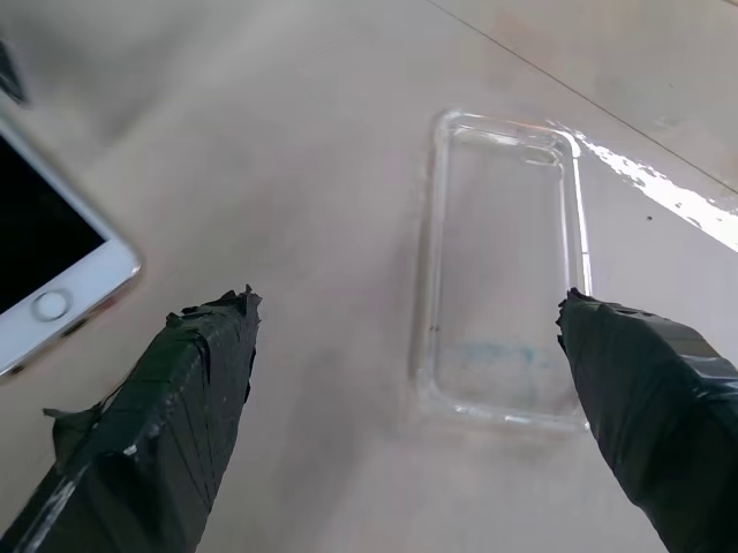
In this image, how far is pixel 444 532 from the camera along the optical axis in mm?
130

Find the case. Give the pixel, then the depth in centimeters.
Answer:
(507,289), 17.2 centimeters

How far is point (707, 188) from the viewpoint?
215 mm

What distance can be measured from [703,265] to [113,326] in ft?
0.76

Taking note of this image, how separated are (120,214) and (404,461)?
0.13 m

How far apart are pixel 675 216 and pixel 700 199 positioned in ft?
0.07

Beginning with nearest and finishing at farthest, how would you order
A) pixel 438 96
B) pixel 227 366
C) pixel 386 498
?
1. pixel 227 366
2. pixel 386 498
3. pixel 438 96

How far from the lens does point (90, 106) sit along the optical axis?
17.7cm

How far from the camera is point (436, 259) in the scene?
0.564ft

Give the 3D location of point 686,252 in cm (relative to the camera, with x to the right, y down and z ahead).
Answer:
(14.0, -1.0, 19.5)

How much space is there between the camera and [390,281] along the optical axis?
0.16m

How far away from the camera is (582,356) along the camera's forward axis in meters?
0.09

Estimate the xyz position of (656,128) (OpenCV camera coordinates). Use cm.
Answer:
(14.8, -7.5, 22.7)

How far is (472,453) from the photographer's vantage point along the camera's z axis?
0.466 feet

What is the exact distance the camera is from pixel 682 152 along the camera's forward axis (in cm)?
22.3

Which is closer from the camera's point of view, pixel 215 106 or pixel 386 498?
pixel 386 498

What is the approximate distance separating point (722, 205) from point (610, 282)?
8.5cm

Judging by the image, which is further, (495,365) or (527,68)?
(527,68)
